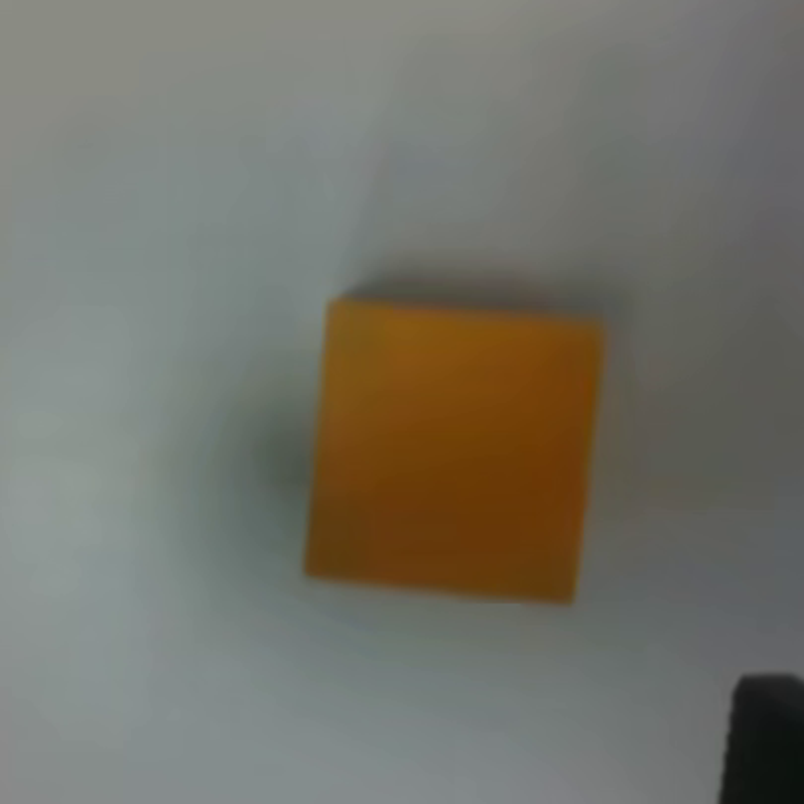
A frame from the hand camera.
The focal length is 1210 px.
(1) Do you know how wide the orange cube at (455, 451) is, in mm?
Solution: Just about 39 millimeters.
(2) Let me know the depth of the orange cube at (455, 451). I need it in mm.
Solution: It's 174 millimeters away.
